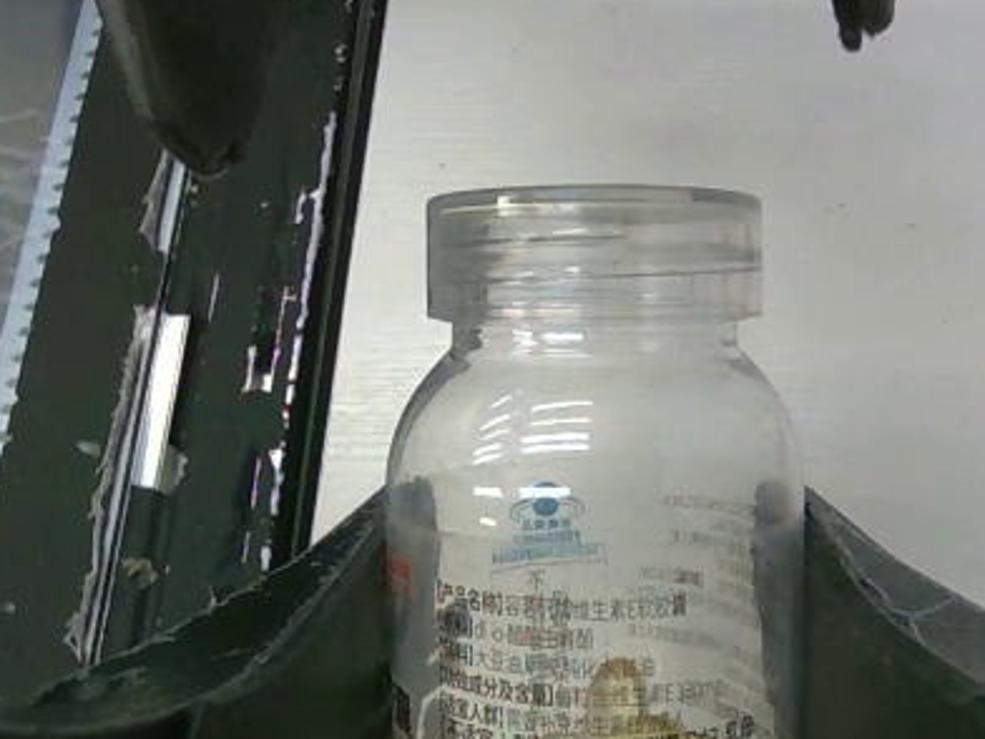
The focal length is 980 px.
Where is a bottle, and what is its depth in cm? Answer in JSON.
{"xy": [594, 509], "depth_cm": 9.6}
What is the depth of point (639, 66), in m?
0.399
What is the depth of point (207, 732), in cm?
6.4
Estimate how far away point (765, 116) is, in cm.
38.5
